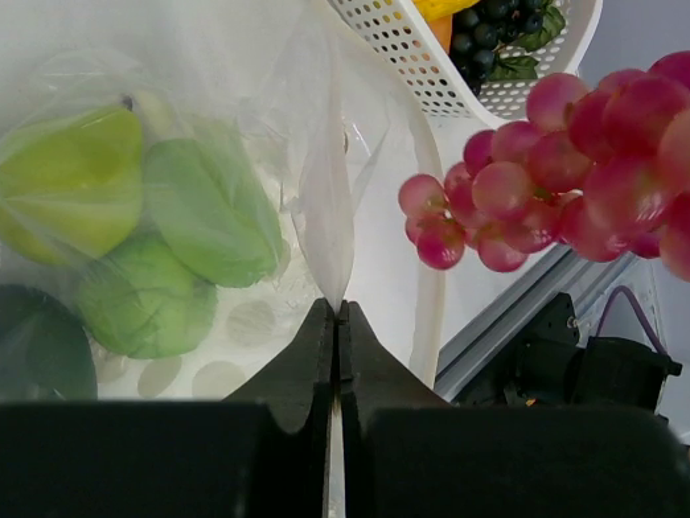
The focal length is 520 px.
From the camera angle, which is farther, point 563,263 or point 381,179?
point 563,263

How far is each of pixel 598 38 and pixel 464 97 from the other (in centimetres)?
38.1

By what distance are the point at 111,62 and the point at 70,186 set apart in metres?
0.093

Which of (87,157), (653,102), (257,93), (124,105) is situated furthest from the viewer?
(257,93)

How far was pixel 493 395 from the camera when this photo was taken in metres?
0.517

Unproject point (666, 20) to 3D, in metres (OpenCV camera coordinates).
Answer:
(0.359, -0.266, 0.559)

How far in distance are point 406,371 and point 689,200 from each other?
6.9 cm

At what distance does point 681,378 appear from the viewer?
415 mm

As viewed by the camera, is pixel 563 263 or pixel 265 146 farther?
pixel 563 263

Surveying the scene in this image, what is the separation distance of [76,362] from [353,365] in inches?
9.11

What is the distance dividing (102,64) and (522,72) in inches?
13.04

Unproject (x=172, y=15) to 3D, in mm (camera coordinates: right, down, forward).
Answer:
(-108, -152, 315)

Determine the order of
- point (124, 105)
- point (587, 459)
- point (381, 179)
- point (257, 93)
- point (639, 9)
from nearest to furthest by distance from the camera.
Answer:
point (587, 459), point (124, 105), point (257, 93), point (381, 179), point (639, 9)

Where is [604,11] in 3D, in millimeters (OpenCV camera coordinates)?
(308, -294, 596)

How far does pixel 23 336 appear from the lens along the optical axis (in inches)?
10.28

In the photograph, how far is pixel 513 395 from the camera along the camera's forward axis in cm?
53.0

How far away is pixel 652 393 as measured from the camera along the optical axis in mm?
419

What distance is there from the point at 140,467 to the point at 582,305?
0.666 m

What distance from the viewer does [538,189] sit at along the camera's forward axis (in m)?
0.128

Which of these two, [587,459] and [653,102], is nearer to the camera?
[587,459]

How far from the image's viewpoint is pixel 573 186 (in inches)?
4.83

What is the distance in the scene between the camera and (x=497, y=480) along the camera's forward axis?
1.20 inches

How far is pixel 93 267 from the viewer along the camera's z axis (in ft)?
0.862
